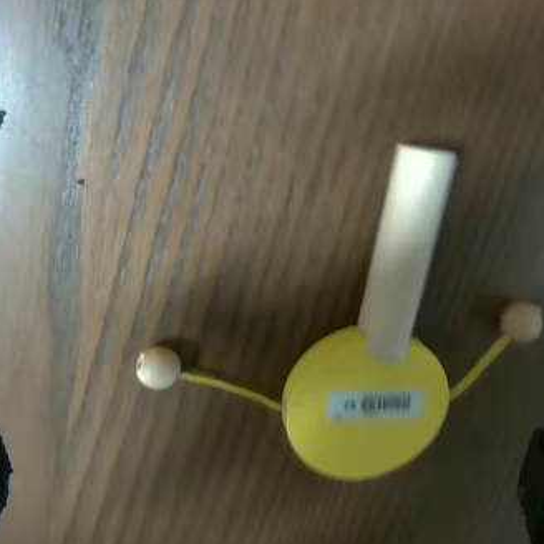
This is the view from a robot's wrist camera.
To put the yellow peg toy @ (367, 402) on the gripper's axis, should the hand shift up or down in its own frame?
down
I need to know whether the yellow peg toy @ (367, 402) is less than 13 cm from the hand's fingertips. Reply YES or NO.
YES
